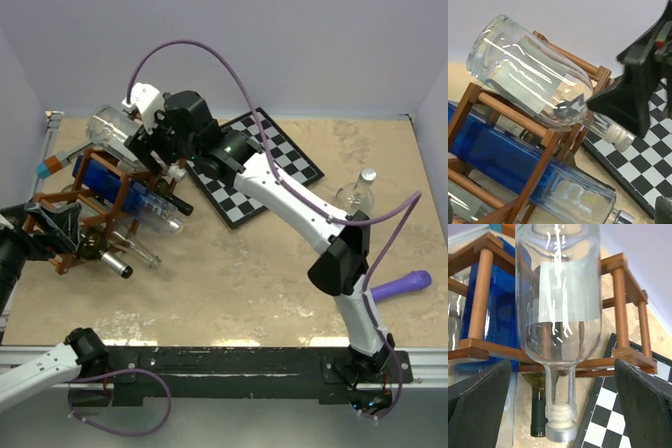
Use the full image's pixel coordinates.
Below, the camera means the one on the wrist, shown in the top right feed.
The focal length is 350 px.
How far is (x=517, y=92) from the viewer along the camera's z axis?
460 millimetres

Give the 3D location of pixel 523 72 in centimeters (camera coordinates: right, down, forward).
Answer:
(-4.7, -5.0, 45.5)

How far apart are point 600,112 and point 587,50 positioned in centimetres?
50.4

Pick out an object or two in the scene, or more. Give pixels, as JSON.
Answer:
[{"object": "clear glass wine bottle", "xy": [523, 71]}]

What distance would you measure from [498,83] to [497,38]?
0.057 meters

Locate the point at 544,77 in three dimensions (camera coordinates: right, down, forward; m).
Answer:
(-0.020, -0.044, 0.454)

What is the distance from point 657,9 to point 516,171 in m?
0.540

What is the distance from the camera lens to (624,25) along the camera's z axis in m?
0.822

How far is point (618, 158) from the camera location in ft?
2.233

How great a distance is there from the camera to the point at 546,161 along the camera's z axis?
403 mm

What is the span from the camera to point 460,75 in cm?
78.2

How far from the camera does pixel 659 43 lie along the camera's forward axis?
295 millimetres

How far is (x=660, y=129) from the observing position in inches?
30.03

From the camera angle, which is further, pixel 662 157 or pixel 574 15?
pixel 574 15

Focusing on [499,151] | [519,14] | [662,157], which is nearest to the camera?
[499,151]

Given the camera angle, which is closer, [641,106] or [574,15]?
[641,106]

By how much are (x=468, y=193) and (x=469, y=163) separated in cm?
5.2

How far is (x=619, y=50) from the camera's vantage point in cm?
87.0
